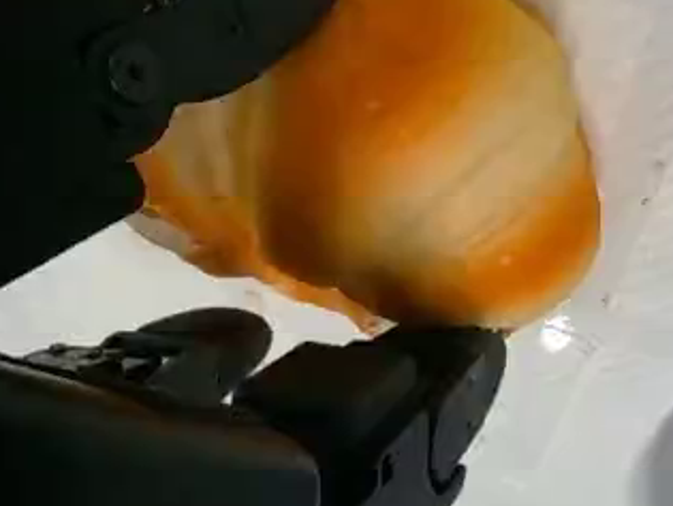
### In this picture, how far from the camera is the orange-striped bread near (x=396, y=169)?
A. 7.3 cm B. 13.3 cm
B

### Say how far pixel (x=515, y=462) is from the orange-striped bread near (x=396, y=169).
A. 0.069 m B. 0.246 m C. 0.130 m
C

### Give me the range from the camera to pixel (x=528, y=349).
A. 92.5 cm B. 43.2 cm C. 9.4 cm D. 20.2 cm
D

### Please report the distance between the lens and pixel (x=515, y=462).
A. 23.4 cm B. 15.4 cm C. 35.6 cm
A

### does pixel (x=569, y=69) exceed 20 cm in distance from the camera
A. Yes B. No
B

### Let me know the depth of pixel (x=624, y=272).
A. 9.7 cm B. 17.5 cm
B

